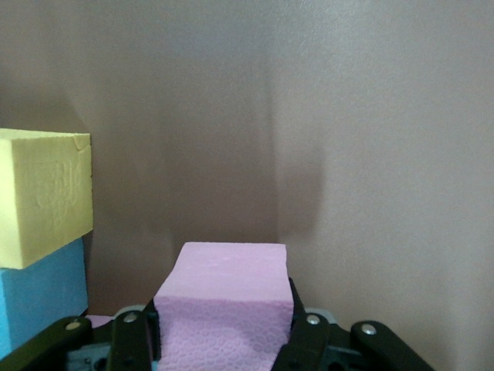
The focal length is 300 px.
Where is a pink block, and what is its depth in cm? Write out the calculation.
Location: (224, 303)
Edge pixels: (155, 306), (292, 306)
Size in pixels = 292 - 155 = 137 px
Real size ≈ 5.6 cm
Distance from the camera = focal length × real size / size in pixels = 300 × 5.6 / 137 = 12.3 cm
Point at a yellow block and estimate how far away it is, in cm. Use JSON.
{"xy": [45, 166], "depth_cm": 15.2}
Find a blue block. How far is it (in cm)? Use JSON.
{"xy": [43, 293], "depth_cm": 17.0}
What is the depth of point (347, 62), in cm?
16.8
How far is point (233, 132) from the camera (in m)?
0.180
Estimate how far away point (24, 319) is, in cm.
15.7
